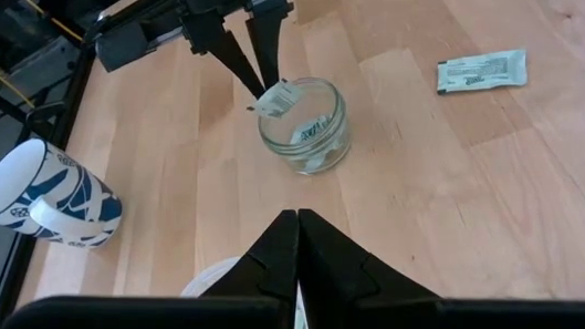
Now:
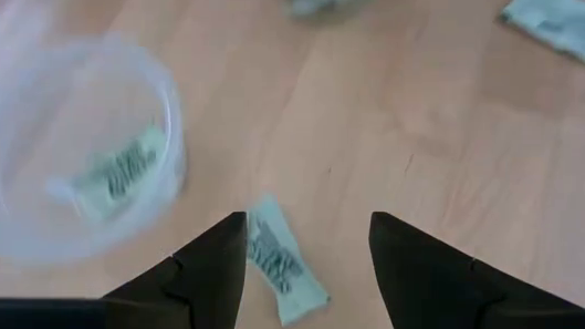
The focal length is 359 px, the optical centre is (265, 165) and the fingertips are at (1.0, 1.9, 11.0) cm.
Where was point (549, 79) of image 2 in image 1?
[501, 107]
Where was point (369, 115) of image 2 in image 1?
[408, 201]
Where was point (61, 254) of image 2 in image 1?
out of view
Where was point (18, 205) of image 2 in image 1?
out of view
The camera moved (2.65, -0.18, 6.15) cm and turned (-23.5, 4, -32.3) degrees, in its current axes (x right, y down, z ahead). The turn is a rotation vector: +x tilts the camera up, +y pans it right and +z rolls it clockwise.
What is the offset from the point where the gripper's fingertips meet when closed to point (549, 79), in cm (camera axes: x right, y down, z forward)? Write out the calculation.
In image 1: (501, 107)
Lens distortion: small
With the camera's turn undone = (501, 107) rotated by (23.5, -4, 32.3) degrees = (519, 96)
Disparity in x = 519 - 549 = -30 px
Pixels from centre = 519 - 265 = 254 px
Depth = (focal length × move right - pixels from centre × move ahead) / disparity = (359 × 2.65 - 254 × 6.15) / (-30) = (951.35 - 1562.1) / (-30) = -610.75 / (-30) = 20.4 cm
Right of the camera = (x - centre x) × depth / focal length = (549 - 265) × 20.4 / 359 = 16.1 cm
Down from the camera = (y - centre y) × depth / focal length = (79 - 165) × 20.4 / 359 = -4.9 cm
Offset = (right, down, depth) - fingertips = (16.1, -4.9, 20.4) - (1.0, 1.9, 11.0) = (15.1, -6.8, 9.4) cm
Is that point where the fingertips would close? no
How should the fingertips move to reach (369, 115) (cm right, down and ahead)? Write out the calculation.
In image 1: (408, 201)
Lens distortion: small, but the shift is too small to rely on once the turn is undone
Estimated depth ≈ 20.3 cm
Right of the camera = (x - centre x) × depth / focal length = (369 - 265) × 20.3 / 359 = 5.9 cm
Down from the camera = (y - centre y) × depth / focal length = (115 - 165) × 20.3 / 359 = -2.8 cm
Offset = (right, down, depth) - fingertips = (5.9, -2.8, 20.3) - (1.0, 1.9, 11.0) = (4.9, -4.7, 9.3) cm
Is that point where the fingertips would close? no
